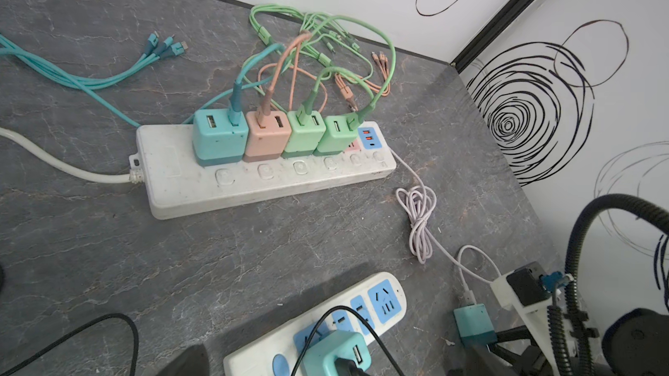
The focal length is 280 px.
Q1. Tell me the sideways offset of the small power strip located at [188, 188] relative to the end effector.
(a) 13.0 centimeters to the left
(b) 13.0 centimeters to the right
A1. (a)

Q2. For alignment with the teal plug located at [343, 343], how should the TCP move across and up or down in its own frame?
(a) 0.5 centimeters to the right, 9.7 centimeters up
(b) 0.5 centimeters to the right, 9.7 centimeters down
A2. (b)

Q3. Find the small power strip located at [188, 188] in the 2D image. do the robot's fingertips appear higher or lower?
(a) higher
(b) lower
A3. (b)

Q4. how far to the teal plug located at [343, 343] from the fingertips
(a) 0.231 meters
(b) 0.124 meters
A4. (b)

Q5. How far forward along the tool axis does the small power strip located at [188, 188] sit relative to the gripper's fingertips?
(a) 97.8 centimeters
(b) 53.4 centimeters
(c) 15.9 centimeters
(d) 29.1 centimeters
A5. (c)

